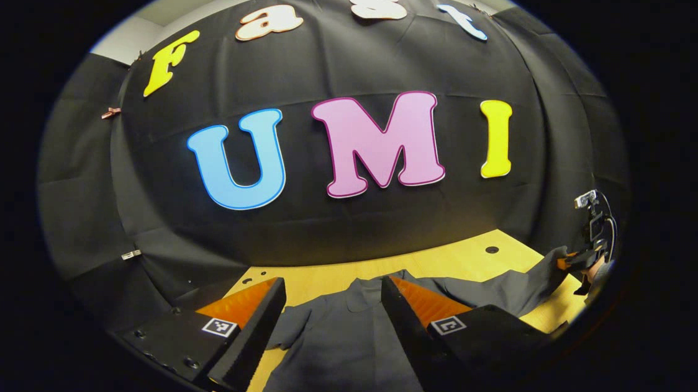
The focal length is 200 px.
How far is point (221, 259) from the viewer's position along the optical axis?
26.97 inches

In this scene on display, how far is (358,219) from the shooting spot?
619 millimetres

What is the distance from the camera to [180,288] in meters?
0.541

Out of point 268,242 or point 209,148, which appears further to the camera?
point 268,242

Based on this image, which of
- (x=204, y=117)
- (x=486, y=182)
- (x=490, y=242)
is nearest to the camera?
(x=204, y=117)

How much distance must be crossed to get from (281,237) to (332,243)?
0.181 metres

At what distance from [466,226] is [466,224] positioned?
1.2 cm

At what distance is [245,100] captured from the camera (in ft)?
1.492

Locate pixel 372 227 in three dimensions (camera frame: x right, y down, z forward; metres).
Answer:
(0.077, 0.116, 0.638)

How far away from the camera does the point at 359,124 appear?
49.9cm

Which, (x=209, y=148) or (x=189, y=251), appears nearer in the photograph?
(x=209, y=148)

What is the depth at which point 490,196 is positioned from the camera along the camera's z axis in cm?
59.6

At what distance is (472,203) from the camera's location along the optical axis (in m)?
0.602

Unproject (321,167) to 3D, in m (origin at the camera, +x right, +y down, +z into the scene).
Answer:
(-0.075, -0.089, 0.544)

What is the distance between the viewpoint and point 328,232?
0.644 metres

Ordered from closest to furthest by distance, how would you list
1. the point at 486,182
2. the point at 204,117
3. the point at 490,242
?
1. the point at 204,117
2. the point at 486,182
3. the point at 490,242

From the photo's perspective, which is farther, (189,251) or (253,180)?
(189,251)

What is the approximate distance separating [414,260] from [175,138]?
3.230 ft

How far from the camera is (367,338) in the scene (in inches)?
12.67

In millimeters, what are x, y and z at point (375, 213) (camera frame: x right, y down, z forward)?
(82, 60, 610)

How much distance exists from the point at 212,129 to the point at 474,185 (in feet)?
2.832

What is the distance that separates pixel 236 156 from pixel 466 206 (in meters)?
0.767

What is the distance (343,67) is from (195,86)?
0.492m
